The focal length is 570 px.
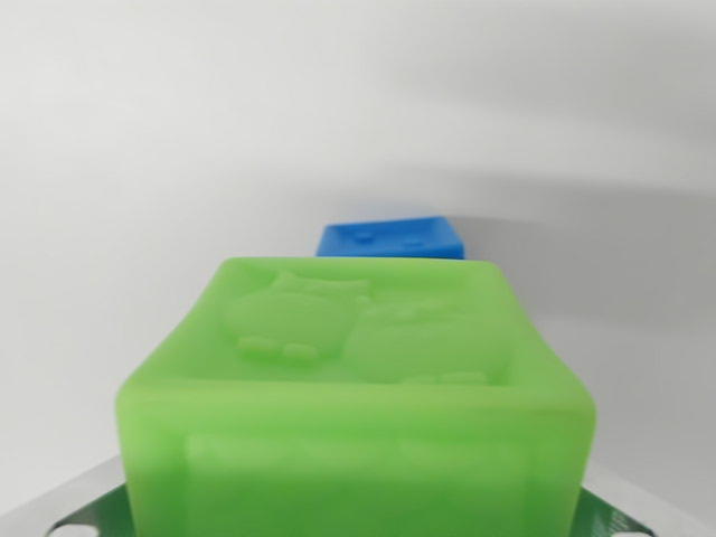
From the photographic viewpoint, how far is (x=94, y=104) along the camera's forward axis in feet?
0.77

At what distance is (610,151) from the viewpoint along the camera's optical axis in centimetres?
23.7

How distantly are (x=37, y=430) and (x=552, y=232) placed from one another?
0.854 ft

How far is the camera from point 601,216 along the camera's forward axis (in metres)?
0.24

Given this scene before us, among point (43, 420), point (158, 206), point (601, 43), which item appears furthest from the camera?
point (43, 420)

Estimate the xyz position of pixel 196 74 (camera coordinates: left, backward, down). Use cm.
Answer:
(6.9, -23.0, -7.9)

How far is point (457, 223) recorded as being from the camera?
0.807ft

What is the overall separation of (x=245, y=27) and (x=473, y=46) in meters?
0.09

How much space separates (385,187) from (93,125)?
12.4cm

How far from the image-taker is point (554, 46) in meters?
0.23

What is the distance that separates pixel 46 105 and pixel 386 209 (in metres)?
0.15

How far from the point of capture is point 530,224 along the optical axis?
9.67 inches

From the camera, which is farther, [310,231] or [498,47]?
[310,231]

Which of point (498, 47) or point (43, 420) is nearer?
point (498, 47)

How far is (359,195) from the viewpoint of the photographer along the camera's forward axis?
0.24m

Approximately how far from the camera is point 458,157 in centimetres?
23.8

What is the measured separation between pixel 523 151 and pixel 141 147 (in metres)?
0.16

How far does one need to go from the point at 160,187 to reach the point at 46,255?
0.202 feet

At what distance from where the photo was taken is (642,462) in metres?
0.28

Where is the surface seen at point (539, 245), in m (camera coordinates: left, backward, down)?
(-0.076, -0.248, -0.011)

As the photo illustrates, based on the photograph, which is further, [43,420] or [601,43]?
[43,420]

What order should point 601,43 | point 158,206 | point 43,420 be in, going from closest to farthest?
1. point 601,43
2. point 158,206
3. point 43,420

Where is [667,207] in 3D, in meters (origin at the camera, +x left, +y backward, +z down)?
(-0.128, -0.243, -0.027)
